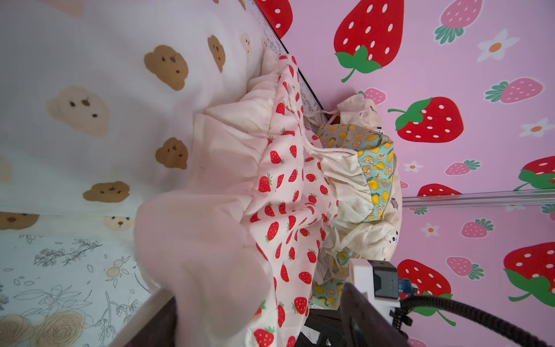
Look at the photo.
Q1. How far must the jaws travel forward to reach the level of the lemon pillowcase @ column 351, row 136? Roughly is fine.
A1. About 0.33 m, forward only.

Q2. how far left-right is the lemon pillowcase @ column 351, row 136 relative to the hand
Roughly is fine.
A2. Close to 0.17 m right.

